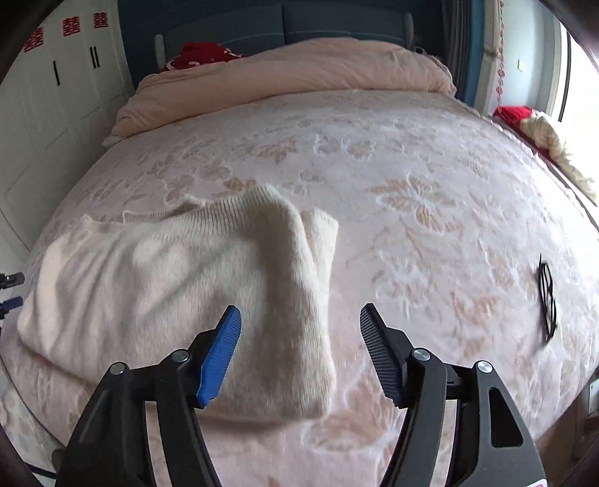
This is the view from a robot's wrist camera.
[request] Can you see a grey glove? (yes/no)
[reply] no
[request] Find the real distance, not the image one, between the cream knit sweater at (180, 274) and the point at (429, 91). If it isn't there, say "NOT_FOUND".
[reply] approx. 142.0 cm
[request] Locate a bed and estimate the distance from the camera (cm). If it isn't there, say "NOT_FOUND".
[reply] (431, 225), 27.8 cm
